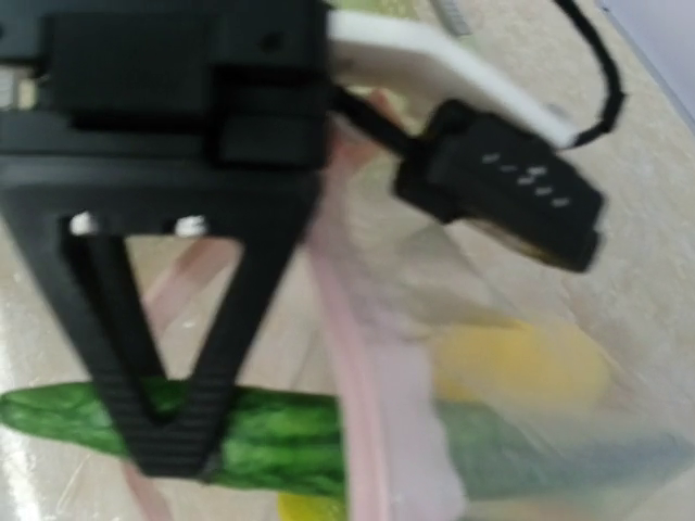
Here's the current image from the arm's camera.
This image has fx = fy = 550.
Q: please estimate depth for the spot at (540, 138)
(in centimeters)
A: Approx. 12.5cm
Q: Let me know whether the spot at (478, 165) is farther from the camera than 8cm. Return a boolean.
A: True
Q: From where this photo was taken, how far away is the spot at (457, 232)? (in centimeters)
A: Approx. 37.7cm
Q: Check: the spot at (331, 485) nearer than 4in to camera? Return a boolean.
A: False
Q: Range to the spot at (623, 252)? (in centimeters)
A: Approx. 38.6cm
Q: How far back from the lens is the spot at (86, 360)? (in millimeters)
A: Approx. 112mm
